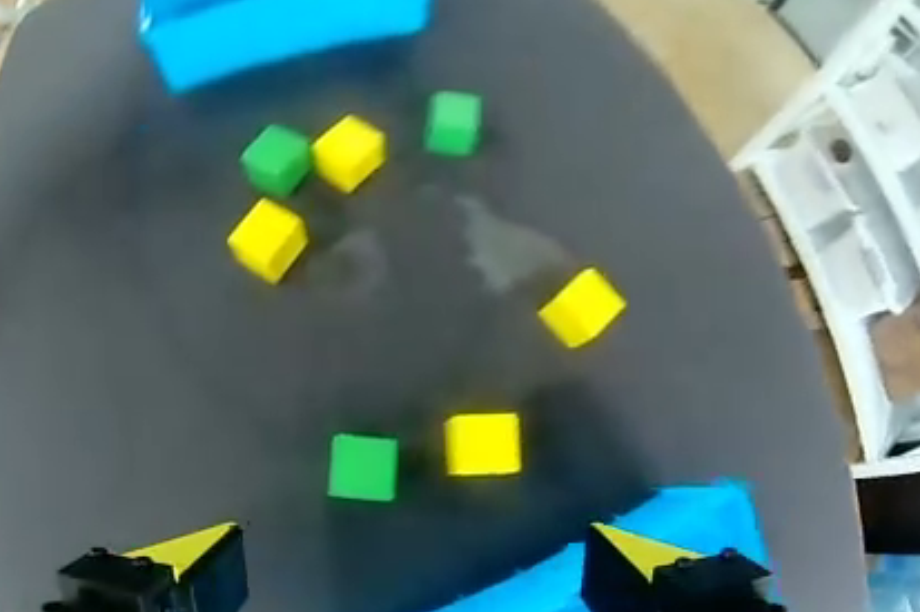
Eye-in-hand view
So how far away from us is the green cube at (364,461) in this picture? 216 mm.
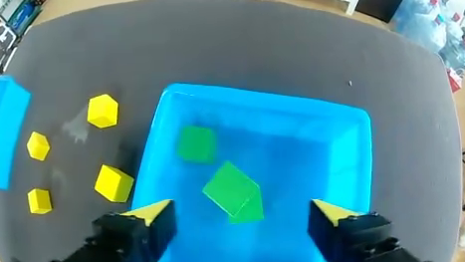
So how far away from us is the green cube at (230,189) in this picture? 140 mm.
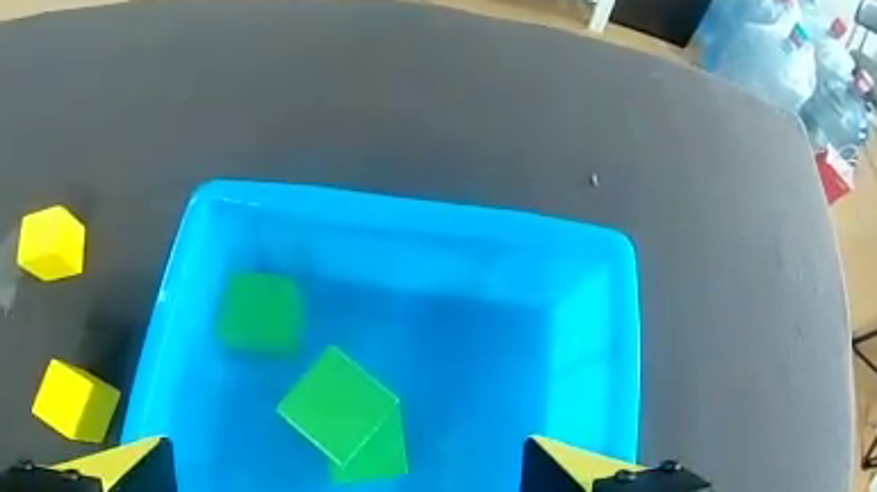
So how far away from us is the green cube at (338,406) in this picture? 149 mm.
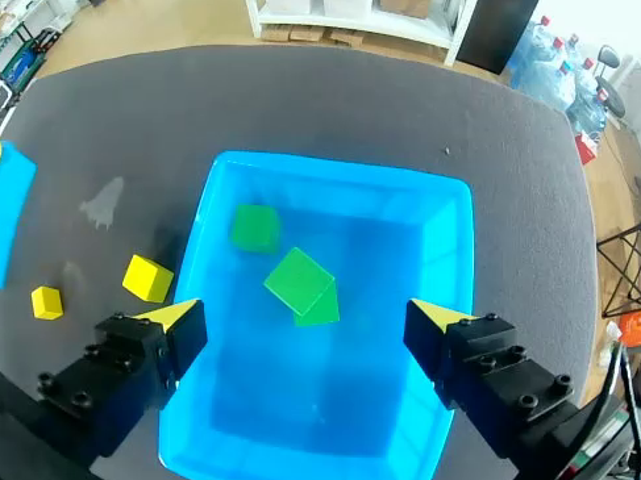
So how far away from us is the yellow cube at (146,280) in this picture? 188 mm.
